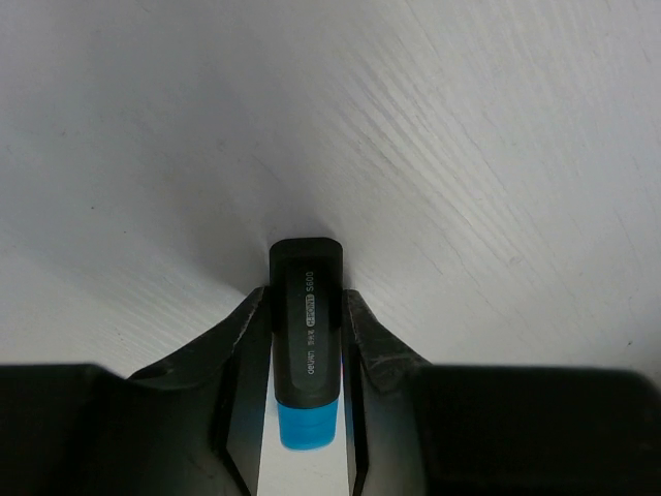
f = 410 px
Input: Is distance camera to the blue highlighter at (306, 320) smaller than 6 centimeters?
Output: Nope
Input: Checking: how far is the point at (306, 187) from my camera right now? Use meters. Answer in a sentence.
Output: The point at (306, 187) is at a depth of 0.126 meters.
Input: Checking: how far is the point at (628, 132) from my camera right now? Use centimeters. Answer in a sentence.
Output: From where the picture was taken, the point at (628, 132) is about 12.7 centimeters away.
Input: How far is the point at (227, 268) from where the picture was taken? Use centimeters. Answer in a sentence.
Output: The point at (227, 268) sits 14.0 centimeters from the camera.
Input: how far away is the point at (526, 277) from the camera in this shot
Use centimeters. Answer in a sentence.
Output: The estimated depth of the point at (526, 277) from the camera is 15.9 centimeters.
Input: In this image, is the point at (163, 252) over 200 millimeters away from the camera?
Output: Nope
